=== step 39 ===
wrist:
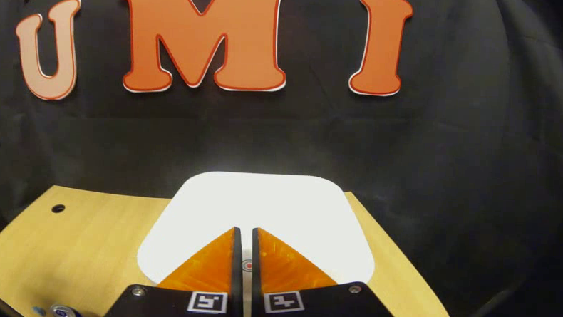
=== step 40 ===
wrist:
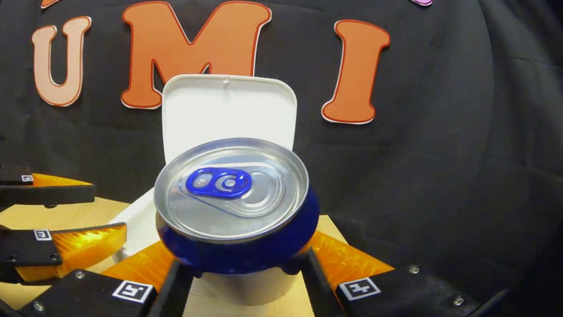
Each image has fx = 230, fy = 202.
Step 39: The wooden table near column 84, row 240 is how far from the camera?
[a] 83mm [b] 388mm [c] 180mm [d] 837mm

b

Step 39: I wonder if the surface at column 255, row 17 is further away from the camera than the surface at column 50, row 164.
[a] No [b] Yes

a

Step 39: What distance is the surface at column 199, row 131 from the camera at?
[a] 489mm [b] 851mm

a

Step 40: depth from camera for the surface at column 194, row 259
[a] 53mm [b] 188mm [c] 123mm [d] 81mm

d

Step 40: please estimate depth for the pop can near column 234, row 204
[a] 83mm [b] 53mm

a

